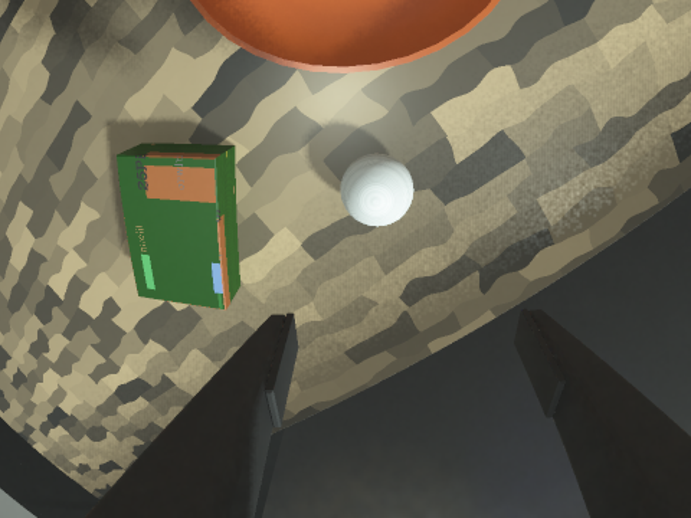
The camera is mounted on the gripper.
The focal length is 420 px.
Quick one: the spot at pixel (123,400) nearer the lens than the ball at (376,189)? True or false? False.
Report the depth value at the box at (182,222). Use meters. The camera is 0.232 m from the box at (182,222).
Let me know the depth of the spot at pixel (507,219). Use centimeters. 24.4 cm.
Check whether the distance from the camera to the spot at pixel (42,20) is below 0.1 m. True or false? False.
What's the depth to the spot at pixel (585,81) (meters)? The depth is 0.199 m.
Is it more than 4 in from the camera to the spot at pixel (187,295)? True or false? True.
